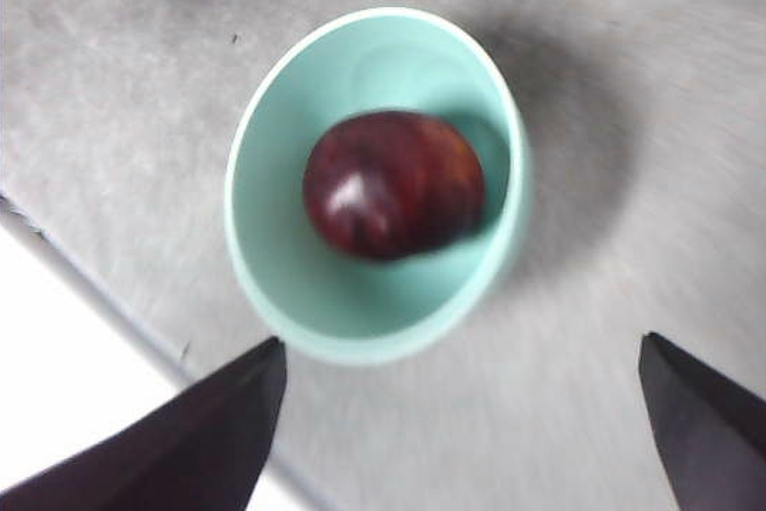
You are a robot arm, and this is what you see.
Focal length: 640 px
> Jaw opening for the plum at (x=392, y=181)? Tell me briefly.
About 65 millimetres.
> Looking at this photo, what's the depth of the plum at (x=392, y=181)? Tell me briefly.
Roughly 210 millimetres.
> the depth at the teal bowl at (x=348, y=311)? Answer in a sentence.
The camera is 244 millimetres from the teal bowl at (x=348, y=311).
